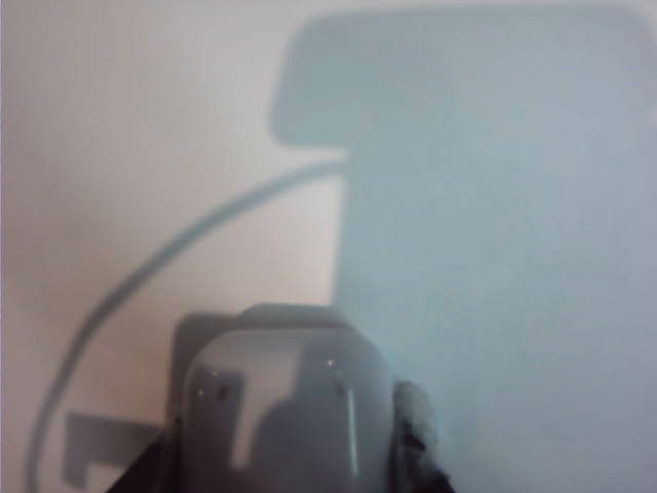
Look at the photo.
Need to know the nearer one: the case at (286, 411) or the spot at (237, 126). Of the spot at (237, 126) and the case at (286, 411), the one nearer the lens is the case at (286, 411).
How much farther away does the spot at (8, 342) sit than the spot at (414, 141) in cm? The offset in depth of the spot at (8, 342) relative to the spot at (414, 141) is 2.5 centimetres.
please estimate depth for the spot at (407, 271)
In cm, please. The camera sees the spot at (407, 271) at a depth of 10.7 centimetres.
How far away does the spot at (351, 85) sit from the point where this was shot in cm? From the lens, the spot at (351, 85) is about 11.0 centimetres away.
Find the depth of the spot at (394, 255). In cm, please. The distance between the lens and the spot at (394, 255) is 10.8 centimetres.
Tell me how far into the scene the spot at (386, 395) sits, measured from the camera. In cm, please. The z-distance from the camera to the spot at (386, 395) is 9.8 centimetres.
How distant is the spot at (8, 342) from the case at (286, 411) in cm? Measured in 3D, the distance from the case at (286, 411) to the spot at (8, 342) is 9.3 centimetres.
